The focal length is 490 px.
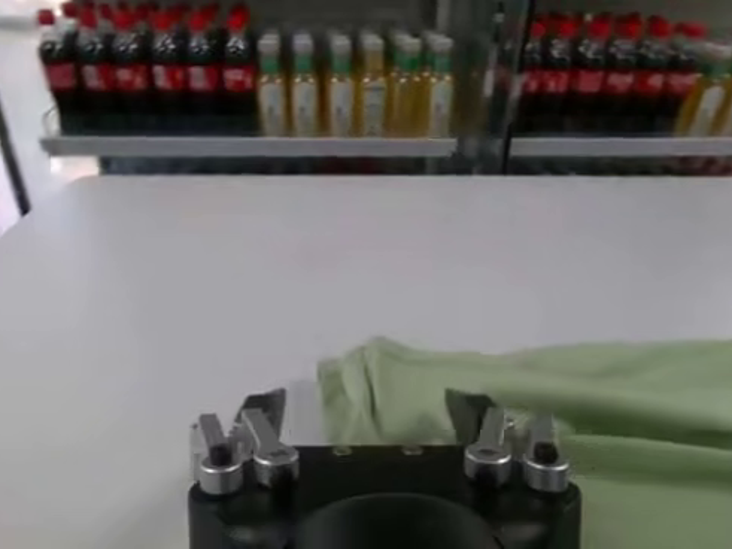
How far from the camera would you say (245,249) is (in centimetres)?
44.6

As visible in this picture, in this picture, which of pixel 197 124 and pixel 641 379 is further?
pixel 197 124

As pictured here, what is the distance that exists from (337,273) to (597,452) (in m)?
0.234

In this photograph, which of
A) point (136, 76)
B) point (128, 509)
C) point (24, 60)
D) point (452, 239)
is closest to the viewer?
point (128, 509)

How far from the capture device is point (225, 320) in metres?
0.351

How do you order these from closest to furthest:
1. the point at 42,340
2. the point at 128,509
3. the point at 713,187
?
the point at 128,509 → the point at 42,340 → the point at 713,187

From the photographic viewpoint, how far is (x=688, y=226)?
552mm

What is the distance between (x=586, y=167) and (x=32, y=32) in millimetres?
1581

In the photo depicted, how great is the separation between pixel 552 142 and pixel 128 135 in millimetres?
922

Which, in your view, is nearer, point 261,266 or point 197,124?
point 261,266

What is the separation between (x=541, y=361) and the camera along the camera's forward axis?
0.314 metres

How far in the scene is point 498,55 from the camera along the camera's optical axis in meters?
0.959

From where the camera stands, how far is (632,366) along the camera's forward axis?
1.023 feet

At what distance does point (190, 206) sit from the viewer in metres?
0.528

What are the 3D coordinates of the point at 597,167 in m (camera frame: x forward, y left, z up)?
(1.376, -0.626, 0.289)

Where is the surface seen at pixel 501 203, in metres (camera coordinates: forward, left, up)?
(0.577, -0.155, 0.081)

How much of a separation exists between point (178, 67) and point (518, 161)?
2.834 feet

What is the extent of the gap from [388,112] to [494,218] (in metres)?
0.614

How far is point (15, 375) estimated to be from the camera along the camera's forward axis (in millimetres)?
286

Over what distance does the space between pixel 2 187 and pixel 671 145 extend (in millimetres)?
2023

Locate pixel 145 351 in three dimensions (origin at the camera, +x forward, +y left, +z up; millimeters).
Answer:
(313, 145, -50)

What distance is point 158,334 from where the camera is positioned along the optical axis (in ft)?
1.083

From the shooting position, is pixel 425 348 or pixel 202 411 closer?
pixel 202 411
